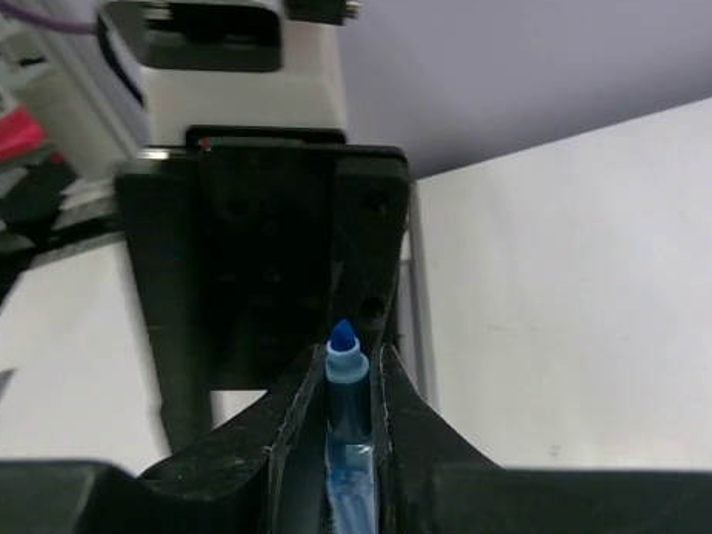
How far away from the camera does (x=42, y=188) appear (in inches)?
63.74

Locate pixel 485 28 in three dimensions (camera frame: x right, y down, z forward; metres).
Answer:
(0.141, -0.260, 0.658)

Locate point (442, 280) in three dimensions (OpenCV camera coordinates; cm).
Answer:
(8.6, 1.4, 60.1)

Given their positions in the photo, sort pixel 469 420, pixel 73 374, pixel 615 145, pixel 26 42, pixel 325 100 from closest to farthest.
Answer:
pixel 325 100 < pixel 469 420 < pixel 615 145 < pixel 73 374 < pixel 26 42

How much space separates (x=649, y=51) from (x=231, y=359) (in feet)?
2.158

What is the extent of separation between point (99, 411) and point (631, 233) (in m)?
0.566

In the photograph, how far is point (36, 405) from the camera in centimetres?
68.2

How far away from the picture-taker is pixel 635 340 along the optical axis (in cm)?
47.2

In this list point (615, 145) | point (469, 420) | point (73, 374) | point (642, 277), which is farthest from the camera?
point (73, 374)

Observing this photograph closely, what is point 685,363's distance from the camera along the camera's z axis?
443 millimetres

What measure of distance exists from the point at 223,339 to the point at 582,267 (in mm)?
434

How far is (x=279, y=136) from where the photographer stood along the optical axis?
18.1cm

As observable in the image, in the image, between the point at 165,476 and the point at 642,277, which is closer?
the point at 165,476

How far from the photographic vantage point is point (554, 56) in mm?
676

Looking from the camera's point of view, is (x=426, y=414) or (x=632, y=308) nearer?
(x=426, y=414)

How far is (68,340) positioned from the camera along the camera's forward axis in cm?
75.4

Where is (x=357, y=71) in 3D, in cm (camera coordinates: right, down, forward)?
(0.2, -22.3, 69.3)

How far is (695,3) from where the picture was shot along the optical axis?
0.636m

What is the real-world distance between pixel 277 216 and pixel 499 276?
0.428 meters

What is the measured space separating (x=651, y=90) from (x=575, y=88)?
3.51 inches

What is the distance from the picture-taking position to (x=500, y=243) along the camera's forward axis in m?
0.609

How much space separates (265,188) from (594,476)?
0.154 m

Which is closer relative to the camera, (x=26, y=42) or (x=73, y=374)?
(x=73, y=374)
